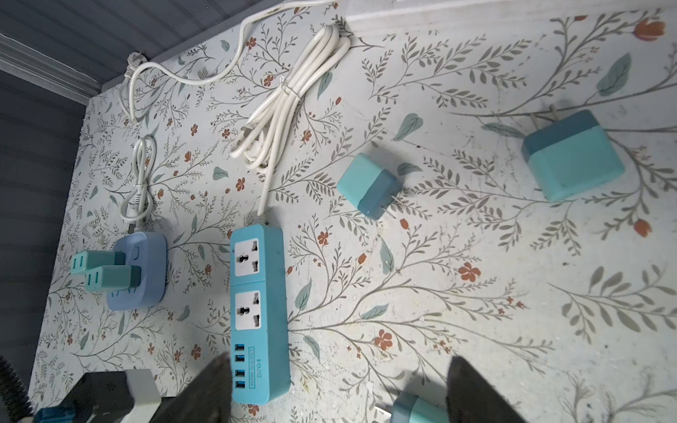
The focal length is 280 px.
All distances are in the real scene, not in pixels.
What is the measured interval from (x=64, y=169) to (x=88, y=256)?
0.412 metres

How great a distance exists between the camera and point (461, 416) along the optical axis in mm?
89

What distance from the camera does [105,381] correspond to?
0.632 feet

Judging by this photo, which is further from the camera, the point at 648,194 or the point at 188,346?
the point at 188,346

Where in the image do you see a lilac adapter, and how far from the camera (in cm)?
(153, 268), 38.6 cm

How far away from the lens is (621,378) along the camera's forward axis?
0.176m

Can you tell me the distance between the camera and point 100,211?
1.715 feet

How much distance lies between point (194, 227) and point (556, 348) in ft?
1.331

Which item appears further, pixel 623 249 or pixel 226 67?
pixel 226 67

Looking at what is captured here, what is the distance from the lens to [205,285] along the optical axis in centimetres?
36.4

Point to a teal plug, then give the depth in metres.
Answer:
(370, 187), 0.248 metres

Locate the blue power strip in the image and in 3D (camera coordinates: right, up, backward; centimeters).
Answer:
[258, 313], at (-7.8, -9.3, -27.9)

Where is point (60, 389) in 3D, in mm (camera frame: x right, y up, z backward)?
(-472, -283, -484)

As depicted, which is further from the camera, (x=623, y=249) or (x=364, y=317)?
(x=364, y=317)

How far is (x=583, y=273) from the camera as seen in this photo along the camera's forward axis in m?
0.193

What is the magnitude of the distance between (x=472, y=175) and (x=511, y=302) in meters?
0.096

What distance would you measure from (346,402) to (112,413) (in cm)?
17.1

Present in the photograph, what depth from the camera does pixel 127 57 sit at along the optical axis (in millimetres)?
581

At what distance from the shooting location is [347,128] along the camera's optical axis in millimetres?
304

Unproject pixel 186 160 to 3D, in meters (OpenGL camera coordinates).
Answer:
(-0.228, 0.072, -0.427)
